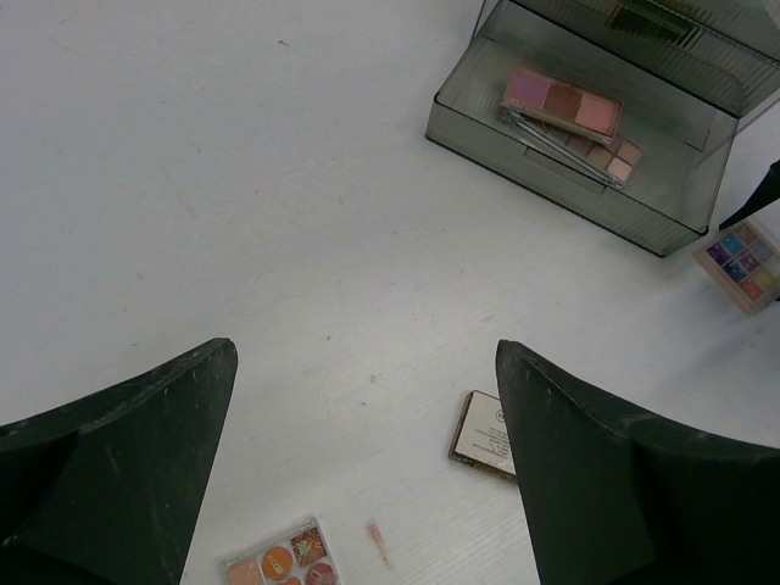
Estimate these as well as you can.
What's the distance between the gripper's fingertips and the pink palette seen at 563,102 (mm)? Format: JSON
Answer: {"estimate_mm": 378}
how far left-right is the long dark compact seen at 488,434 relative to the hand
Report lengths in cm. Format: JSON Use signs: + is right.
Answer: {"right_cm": 8}
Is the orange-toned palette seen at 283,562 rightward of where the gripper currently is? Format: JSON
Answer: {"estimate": false}
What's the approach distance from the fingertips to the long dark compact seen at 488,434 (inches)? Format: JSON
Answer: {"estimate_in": 2}
